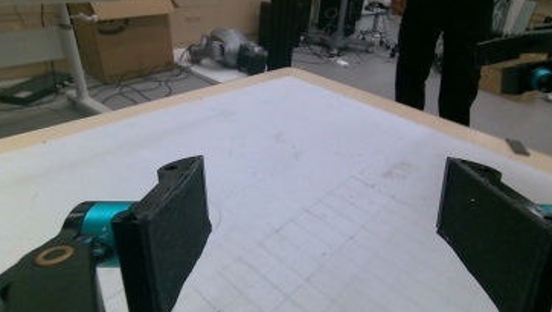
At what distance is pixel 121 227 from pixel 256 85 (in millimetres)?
508

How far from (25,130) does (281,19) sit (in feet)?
4.421

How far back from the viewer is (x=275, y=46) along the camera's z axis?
1.651m

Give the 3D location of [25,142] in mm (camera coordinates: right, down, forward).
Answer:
(-285, -15, 388)

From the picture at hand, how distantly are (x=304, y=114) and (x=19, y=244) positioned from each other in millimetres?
343

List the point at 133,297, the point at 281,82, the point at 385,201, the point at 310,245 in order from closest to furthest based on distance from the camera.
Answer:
the point at 133,297 → the point at 310,245 → the point at 385,201 → the point at 281,82

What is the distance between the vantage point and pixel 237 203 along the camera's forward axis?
0.982 ft

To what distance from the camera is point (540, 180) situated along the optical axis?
0.369m

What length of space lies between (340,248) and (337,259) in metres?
0.012

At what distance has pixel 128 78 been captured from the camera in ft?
7.534

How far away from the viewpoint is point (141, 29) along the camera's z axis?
2229 mm

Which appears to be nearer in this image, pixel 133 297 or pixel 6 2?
pixel 133 297

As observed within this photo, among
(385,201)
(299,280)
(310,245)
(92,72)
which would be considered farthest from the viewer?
(92,72)

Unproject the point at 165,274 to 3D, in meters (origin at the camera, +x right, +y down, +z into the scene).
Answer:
(-0.025, 0.027, 0.075)

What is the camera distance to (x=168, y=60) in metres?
2.477

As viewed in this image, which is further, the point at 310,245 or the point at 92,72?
the point at 92,72

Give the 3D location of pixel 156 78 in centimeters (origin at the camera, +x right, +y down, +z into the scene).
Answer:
(-83.8, -54.6, 237.1)

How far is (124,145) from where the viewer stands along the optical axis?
37.0 cm

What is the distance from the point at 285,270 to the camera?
239 millimetres

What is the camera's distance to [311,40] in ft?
11.901

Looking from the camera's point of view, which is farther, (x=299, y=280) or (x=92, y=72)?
(x=92, y=72)

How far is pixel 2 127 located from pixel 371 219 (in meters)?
1.964

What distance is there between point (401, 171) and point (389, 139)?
7.7 cm
